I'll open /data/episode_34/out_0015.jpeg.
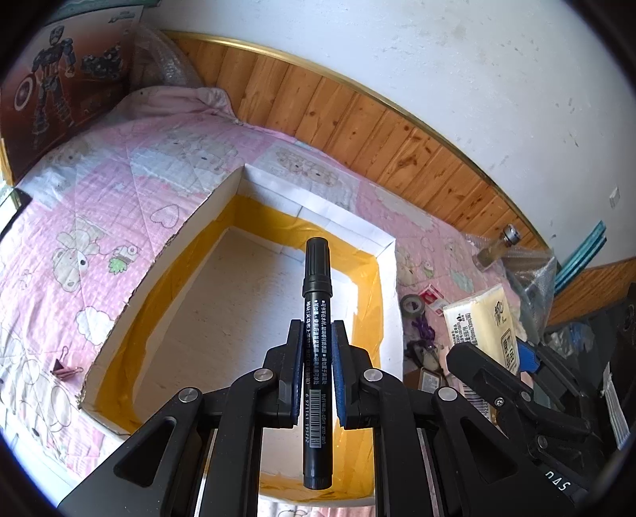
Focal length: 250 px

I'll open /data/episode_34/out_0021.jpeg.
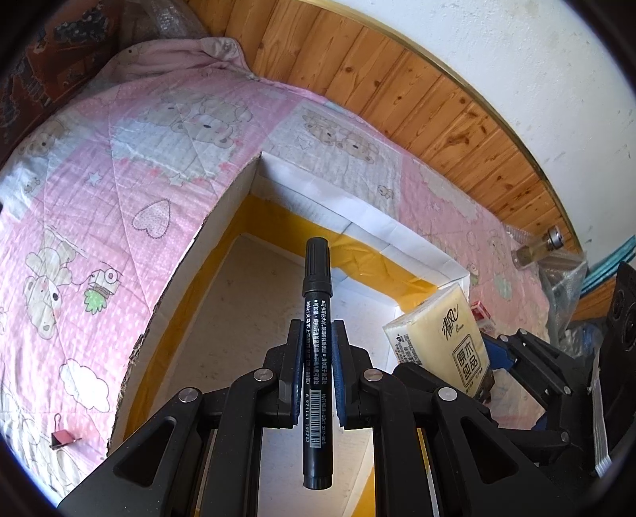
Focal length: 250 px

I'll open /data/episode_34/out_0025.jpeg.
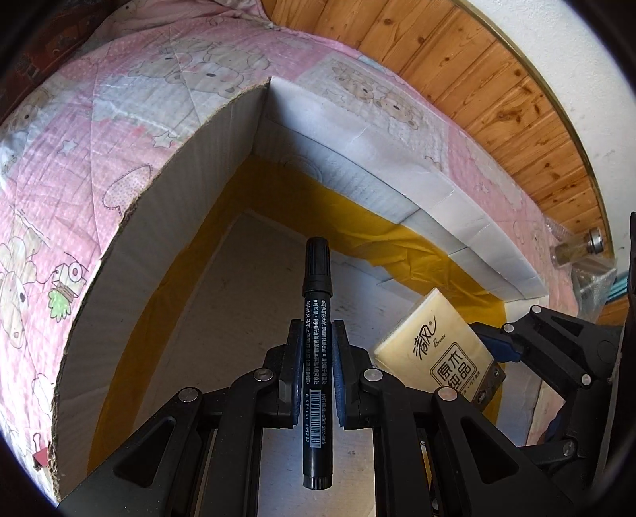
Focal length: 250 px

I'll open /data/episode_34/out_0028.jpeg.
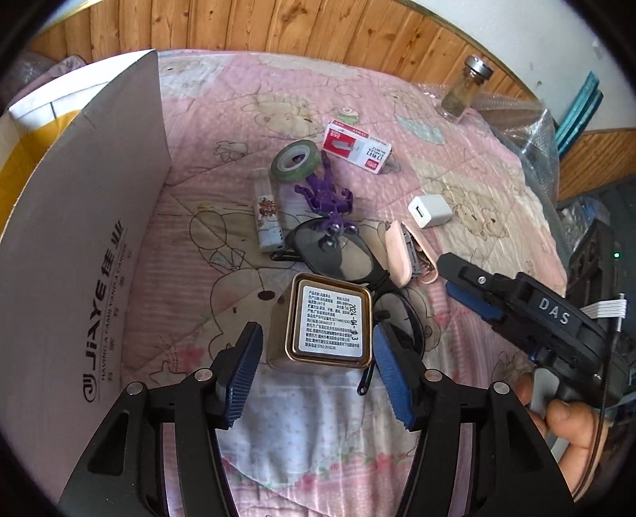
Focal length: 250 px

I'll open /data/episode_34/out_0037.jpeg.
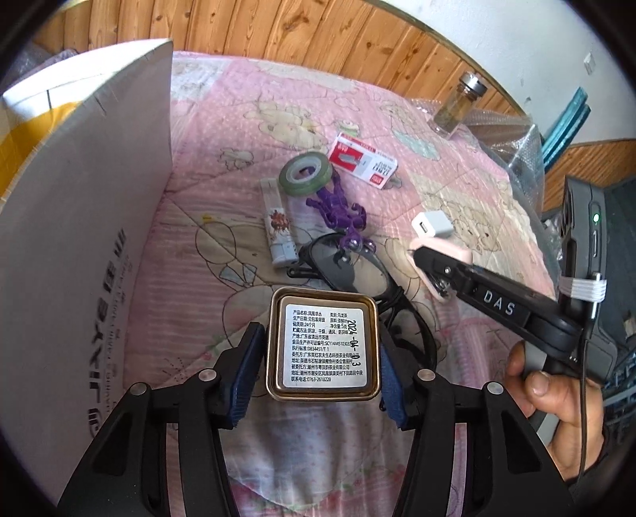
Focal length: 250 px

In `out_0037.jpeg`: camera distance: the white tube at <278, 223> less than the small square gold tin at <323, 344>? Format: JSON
{"value": false}
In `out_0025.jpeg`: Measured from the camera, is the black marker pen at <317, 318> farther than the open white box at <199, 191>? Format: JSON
{"value": true}
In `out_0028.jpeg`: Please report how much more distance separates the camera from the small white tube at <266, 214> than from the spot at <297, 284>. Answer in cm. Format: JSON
{"value_cm": 6.5}
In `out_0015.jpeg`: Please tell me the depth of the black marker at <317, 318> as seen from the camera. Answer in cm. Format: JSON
{"value_cm": 11.5}
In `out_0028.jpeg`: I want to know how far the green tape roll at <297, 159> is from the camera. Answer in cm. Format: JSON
{"value_cm": 20.8}
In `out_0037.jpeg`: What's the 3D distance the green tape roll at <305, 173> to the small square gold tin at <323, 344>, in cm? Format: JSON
{"value_cm": 15.8}
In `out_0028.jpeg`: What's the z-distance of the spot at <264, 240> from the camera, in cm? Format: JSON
{"value_cm": 17.8}
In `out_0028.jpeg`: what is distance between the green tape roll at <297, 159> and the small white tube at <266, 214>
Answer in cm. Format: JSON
{"value_cm": 6.4}
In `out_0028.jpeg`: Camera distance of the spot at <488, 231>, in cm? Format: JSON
{"value_cm": 27.5}
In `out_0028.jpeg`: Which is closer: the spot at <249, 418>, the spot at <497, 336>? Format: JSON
{"value": "spot at <249, 418>"}
